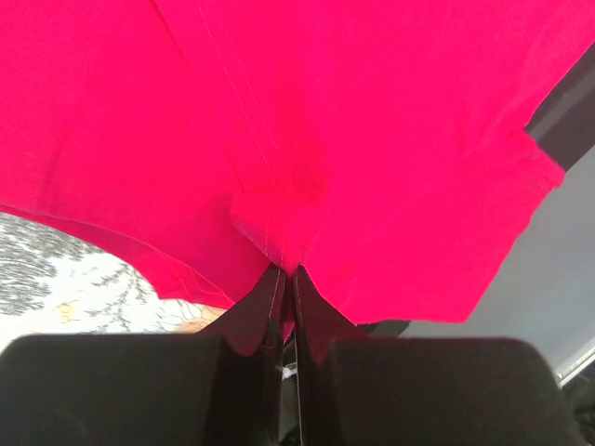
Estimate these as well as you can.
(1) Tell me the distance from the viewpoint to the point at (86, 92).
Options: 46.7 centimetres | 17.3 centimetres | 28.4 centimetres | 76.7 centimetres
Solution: 17.3 centimetres
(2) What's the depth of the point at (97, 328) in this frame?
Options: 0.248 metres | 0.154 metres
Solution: 0.248 metres
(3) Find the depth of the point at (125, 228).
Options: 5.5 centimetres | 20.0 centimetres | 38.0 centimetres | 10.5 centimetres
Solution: 20.0 centimetres
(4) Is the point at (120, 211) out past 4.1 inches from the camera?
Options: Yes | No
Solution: Yes
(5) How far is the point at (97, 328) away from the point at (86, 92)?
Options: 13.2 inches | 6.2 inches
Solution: 6.2 inches
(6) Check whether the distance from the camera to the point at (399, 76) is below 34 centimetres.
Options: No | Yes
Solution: Yes
